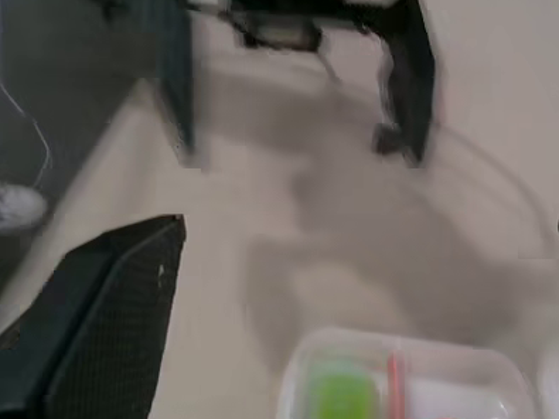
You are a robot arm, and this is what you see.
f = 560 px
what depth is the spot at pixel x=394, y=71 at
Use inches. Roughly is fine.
9 inches
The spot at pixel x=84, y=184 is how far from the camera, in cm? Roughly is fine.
27 centimetres
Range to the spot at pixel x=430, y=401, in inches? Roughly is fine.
8 inches
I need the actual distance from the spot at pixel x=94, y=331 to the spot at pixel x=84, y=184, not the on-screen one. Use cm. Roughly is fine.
22 centimetres
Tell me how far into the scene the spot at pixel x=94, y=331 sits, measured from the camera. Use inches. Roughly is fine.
3 inches
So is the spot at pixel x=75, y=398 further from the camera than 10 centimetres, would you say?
no
